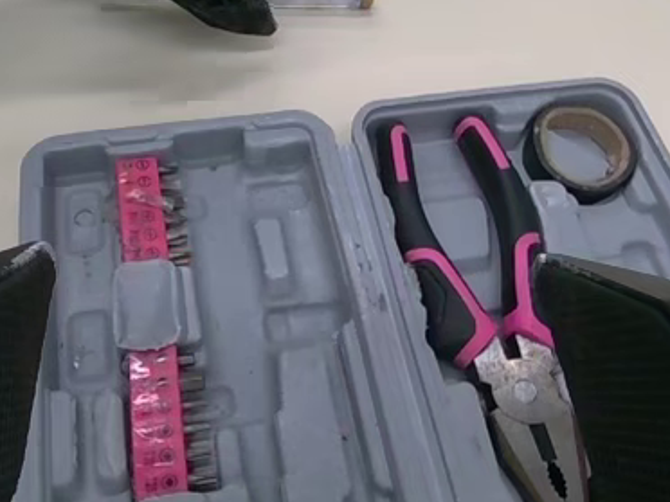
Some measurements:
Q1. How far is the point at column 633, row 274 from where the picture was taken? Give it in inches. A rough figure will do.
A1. That's 4 in.

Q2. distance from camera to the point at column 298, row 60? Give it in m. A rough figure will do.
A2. Maybe 0.32 m.

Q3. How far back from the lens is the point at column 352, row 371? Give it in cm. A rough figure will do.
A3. It's about 23 cm away.

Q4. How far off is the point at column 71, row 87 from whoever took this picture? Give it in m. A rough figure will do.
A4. Roughly 0.30 m.

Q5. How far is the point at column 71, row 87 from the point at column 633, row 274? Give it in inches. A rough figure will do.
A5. Roughly 10 in.

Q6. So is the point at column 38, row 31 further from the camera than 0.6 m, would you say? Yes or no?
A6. No.

